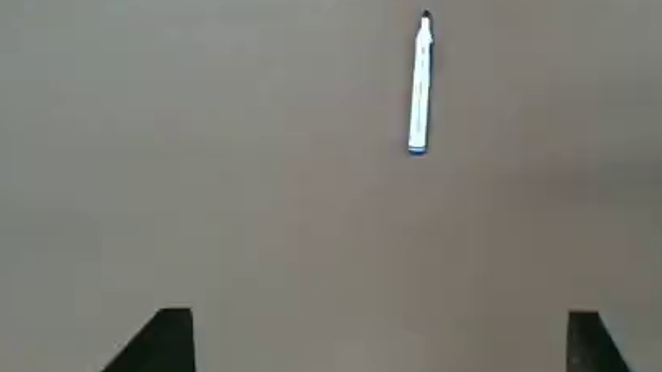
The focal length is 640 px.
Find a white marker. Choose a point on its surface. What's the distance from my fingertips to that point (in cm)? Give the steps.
Where the fingertips would meet: pixel (384, 320), depth ≈ 15.6 cm
White marker: pixel (424, 39), depth ≈ 60.1 cm
Ahead = object depth − fingertip depth = 60.1 − 15.6 = 44.5 cm
Right of the fingertips ≈ 1.4 cm
Down from the fingertips ≈ -12.2 cm
Straight-line distance = √(ahead² + right² + down²) = √(44.5² + 1.4² + (-12.2)²) = 46.2 cm
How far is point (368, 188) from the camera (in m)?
0.62
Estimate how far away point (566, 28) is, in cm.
59.9
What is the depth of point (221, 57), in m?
0.62
